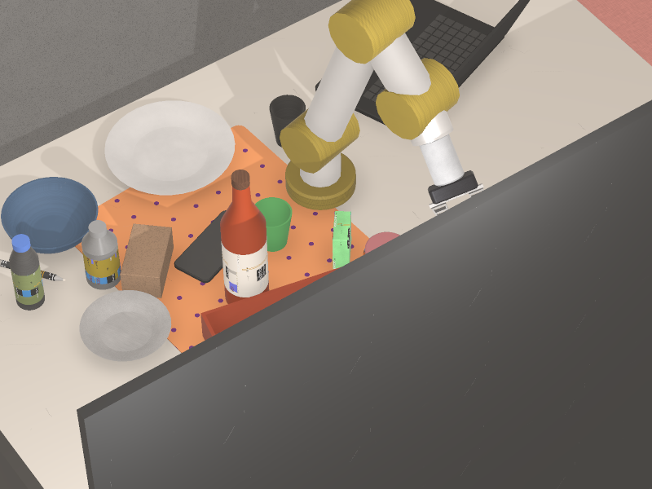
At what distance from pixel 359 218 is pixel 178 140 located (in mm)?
377

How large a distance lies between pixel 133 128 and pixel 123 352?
515mm

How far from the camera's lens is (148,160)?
411.0 cm

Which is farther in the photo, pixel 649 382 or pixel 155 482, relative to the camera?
pixel 649 382

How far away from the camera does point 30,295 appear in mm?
3862

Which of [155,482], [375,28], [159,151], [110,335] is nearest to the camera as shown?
[155,482]

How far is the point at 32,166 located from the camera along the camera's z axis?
4.111 metres

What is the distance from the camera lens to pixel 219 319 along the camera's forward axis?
3824 millimetres

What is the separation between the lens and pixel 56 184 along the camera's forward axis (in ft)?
13.212

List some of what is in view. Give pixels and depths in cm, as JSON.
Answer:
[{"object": "plate", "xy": [169, 147], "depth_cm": 412.9}, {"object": "box", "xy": [147, 259], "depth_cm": 388.7}]

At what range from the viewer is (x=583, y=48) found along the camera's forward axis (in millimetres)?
4296

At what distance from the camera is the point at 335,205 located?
4026 mm

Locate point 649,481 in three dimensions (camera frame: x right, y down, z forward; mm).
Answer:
(613, 448, 4310)

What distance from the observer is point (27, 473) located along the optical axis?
3.504 metres

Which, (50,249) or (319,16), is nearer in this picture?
(50,249)

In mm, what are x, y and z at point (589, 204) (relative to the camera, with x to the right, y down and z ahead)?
(407, -61, 3515)

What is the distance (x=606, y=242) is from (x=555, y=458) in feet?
1.783

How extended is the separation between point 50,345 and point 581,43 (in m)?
1.192
